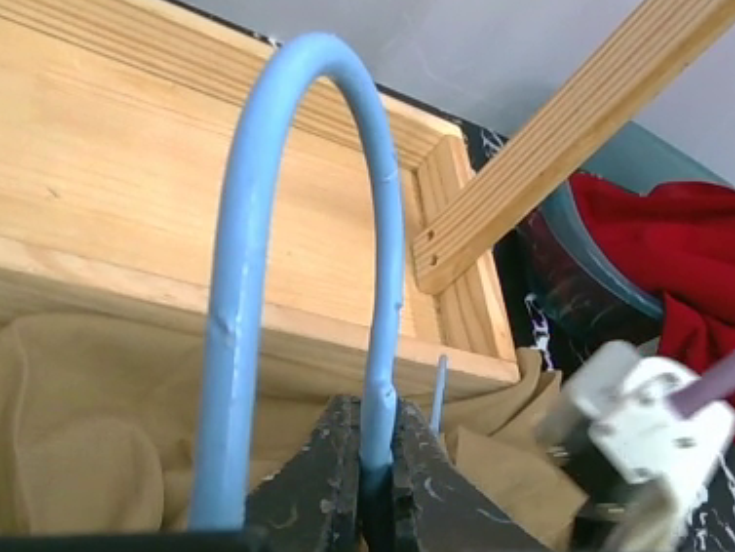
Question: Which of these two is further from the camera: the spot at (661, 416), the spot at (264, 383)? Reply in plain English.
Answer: Of the spot at (661, 416) and the spot at (264, 383), the one farther from the camera is the spot at (264, 383).

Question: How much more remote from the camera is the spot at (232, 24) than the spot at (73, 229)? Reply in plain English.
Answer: Measured from the camera, the spot at (232, 24) sits behind the spot at (73, 229) by 204 mm.

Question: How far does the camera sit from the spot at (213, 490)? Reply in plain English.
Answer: The depth at the spot at (213, 490) is 66 mm.

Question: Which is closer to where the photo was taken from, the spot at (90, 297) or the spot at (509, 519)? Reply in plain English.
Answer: Of the spot at (509, 519) and the spot at (90, 297), the one nearer the lens is the spot at (509, 519).

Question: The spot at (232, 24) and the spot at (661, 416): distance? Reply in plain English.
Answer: Taking depth into account, the spot at (232, 24) and the spot at (661, 416) are 520 mm apart.

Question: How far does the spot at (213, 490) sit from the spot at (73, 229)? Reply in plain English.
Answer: Measured in 3D, the distance from the spot at (73, 229) to the spot at (213, 490) is 382 mm.

